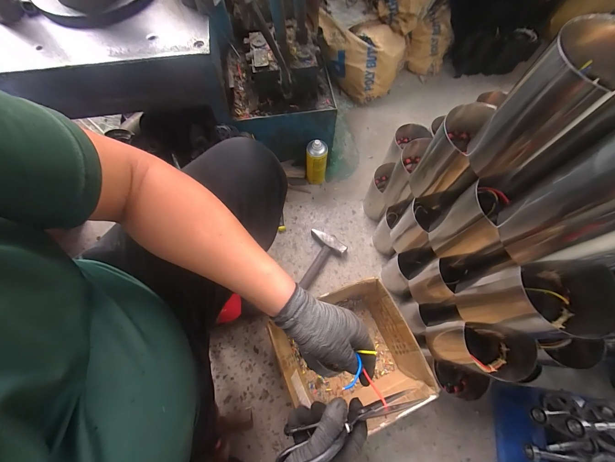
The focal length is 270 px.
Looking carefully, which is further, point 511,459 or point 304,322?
point 511,459

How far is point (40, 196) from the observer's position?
8.06 inches

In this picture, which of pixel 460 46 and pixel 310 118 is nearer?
pixel 310 118

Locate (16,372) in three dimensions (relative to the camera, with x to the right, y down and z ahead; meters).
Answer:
(-0.185, 0.090, 0.169)

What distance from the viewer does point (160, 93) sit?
604mm

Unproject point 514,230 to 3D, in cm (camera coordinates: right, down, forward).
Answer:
(28.2, -0.1, 36.4)

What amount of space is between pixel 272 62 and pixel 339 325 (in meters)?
0.630

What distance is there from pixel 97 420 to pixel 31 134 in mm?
246

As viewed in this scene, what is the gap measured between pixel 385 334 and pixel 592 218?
0.526 metres

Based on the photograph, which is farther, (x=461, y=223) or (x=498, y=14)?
(x=498, y=14)

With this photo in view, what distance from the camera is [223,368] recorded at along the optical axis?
2.362 ft

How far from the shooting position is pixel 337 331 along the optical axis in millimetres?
323

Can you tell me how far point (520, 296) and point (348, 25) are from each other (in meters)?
1.019

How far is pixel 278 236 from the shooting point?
0.866 m

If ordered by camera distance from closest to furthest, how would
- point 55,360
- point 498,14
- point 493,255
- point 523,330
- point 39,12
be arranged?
point 55,360 < point 523,330 < point 493,255 < point 39,12 < point 498,14

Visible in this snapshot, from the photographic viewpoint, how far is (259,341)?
0.744m

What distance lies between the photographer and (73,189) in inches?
8.96

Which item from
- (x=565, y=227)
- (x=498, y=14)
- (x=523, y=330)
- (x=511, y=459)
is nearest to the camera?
(x=565, y=227)

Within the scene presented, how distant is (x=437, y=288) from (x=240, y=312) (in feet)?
1.542

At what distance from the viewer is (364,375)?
0.369 meters

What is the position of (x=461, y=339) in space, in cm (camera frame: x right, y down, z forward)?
(29.3, 20.6, 50.7)

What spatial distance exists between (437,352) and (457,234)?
0.927 ft

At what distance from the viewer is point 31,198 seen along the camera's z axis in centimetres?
20.0
